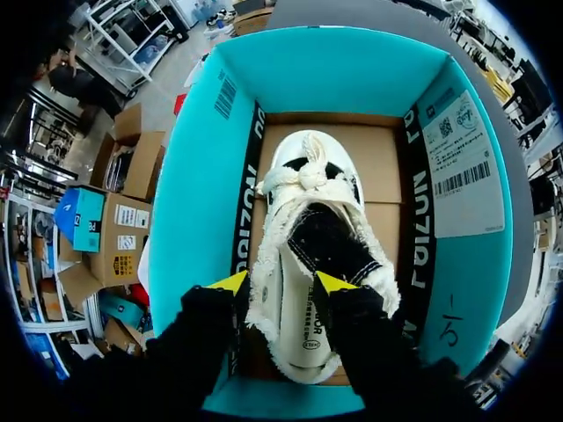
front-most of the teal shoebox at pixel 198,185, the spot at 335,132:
the teal shoebox at pixel 198,185
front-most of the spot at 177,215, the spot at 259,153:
the spot at 177,215
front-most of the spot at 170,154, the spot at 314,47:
the spot at 170,154
